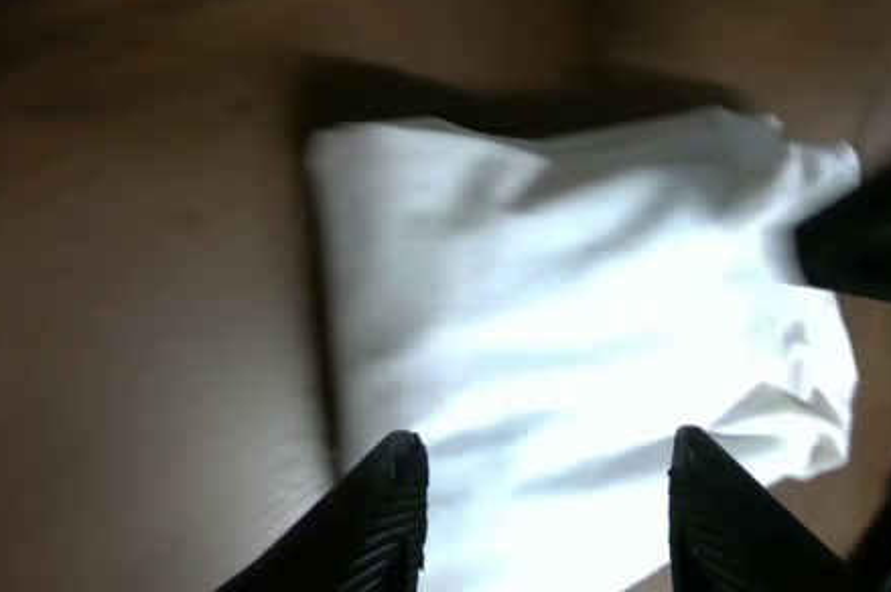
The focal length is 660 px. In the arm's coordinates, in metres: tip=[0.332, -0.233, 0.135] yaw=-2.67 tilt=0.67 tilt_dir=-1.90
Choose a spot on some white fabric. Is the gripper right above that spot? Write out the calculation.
White fabric: pixel (571, 317)
Where the gripper would land: (338, 336)
Gap right in the image ≈ 0.072 m
Gap up in the image ≈ 0.004 m
Image right, in the arm's axes = (cos(yaw), sin(yaw)) = (cos(-2.67), sin(-2.67)) = (-0.891, -0.454)
Image up, in the arm's axes = (-sin(yaw), cos(yaw)) = (0.454, -0.891)
Move = gap right · image right + gap up · image up = 0.072 · (-0.891, -0.454) + 0.004 · (0.454, -0.891) = (-0.062, -0.036) m
Target = tip + move = (0.332, -0.233) + (-0.062, -0.036) = (0.270, -0.269) m
Length of the move = √((-0.062)² + (-0.036)²) = 0.072 m
Lined up (within 0.02 m)? 0.072 ≥ 0.02, so no
